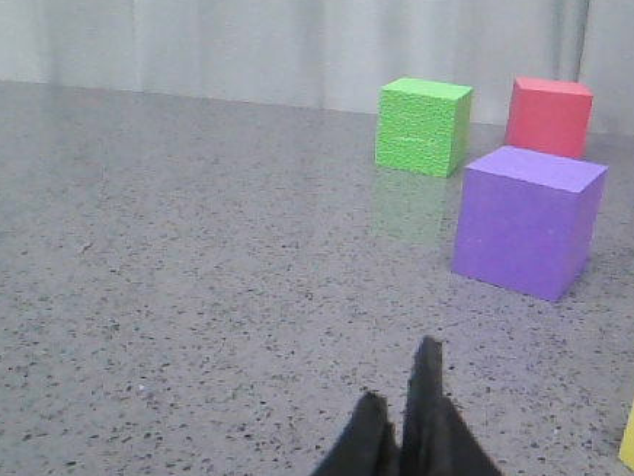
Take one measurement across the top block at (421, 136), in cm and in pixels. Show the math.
Real size ~ 7.1 cm
Edges: (417, 170), (428, 81)
Apparent size = sqrt((428 - 417)**2 + (170 - 81)**2) = 90 px
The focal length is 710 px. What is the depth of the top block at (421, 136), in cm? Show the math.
Distance = focal length * real size / apparent size = 710 * 7.1 / 90 = 56.0 cm
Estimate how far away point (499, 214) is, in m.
0.363
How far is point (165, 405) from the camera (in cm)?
25.7
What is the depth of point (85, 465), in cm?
22.6
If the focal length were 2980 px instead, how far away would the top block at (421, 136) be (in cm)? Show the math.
Distance = focal length * real size / apparent size = 2980 * 7.1 / 90 = 235.1 cm
